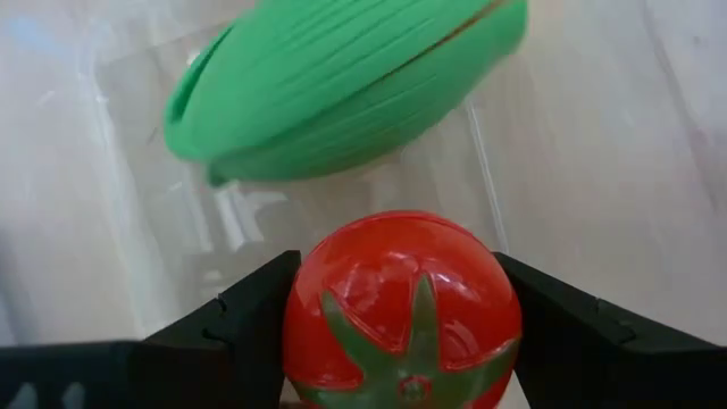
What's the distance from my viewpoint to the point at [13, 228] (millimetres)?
121
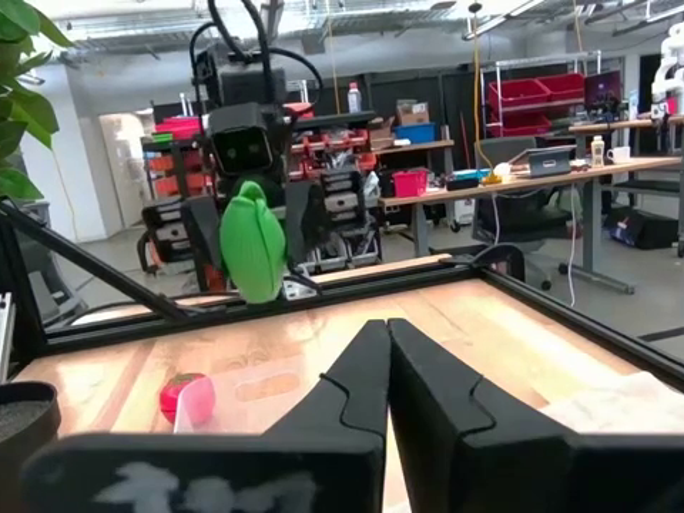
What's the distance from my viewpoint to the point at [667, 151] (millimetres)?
3334
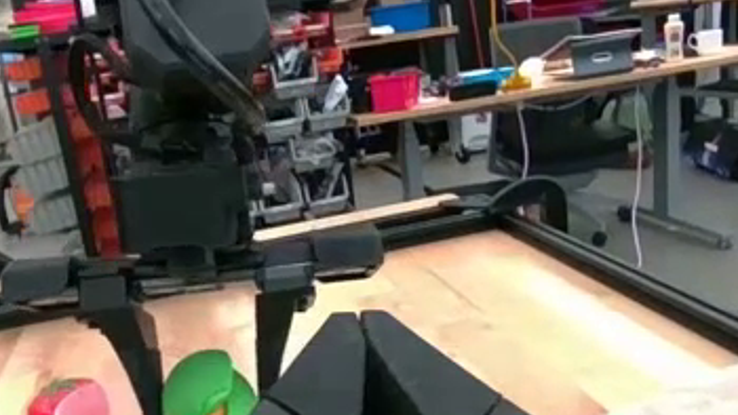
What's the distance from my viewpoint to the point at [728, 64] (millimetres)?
2849
